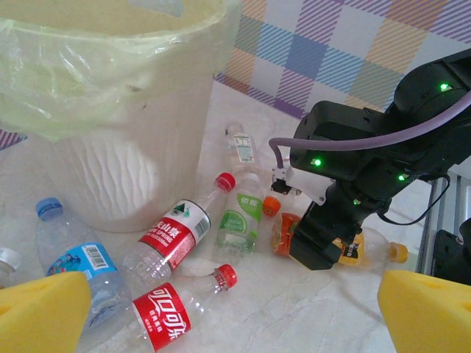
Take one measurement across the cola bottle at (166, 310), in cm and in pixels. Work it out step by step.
Real size ≈ 5.9 cm
Opposite edges: (154, 289), (180, 335)
Size in the image = sqrt((180 - 154)^2 + (335 - 289)^2) = 53 px
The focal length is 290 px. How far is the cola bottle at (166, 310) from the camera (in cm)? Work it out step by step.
Distance from the camera = focal length * real size / size in the image = 290 * 5.9 / 53 = 32.3 cm
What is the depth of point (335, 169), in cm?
27.5
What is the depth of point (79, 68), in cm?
23.1
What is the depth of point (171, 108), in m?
0.304
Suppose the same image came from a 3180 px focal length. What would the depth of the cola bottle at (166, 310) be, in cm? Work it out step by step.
Distance from the camera = focal length * real size / size in the image = 3180 * 5.9 / 53 = 354.0 cm
